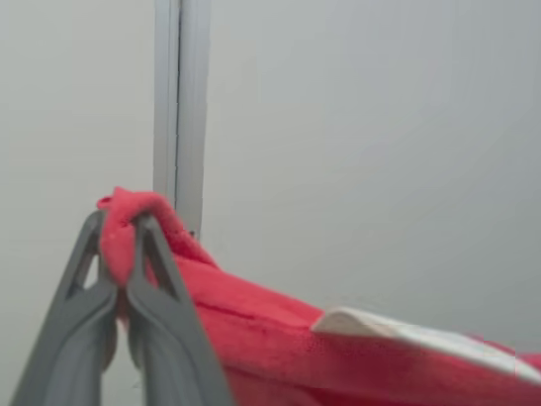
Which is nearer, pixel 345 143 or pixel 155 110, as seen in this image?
pixel 155 110

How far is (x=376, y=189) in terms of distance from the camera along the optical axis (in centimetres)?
76.5

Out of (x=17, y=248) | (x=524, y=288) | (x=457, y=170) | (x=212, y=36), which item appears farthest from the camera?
(x=524, y=288)

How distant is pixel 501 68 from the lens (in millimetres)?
802

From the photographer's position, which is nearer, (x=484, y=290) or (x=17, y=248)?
(x=17, y=248)

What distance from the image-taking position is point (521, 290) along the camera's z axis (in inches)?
35.25

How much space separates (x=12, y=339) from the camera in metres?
0.585

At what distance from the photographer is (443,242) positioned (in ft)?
2.706

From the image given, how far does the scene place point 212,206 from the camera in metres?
0.674

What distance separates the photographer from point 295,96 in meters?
0.691

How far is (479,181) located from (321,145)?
0.264m

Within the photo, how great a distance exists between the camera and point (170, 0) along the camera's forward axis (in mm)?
596

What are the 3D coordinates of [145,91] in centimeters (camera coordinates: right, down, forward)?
(-15.8, -14.6, 60.6)

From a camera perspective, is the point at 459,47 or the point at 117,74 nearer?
the point at 117,74

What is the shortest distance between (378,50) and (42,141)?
1.566 ft

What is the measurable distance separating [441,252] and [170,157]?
448 mm

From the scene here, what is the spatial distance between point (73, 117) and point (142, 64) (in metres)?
0.113

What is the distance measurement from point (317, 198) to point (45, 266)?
396 millimetres

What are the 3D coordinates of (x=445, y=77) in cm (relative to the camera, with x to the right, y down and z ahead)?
(24.3, -18.0, 77.1)

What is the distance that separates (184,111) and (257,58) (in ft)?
0.398

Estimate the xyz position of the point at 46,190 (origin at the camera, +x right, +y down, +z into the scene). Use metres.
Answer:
(-0.283, -0.016, 0.573)

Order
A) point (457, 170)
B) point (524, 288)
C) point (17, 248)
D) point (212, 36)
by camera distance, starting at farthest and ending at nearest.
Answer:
point (524, 288)
point (457, 170)
point (212, 36)
point (17, 248)

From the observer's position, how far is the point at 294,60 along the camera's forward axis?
2.231 ft
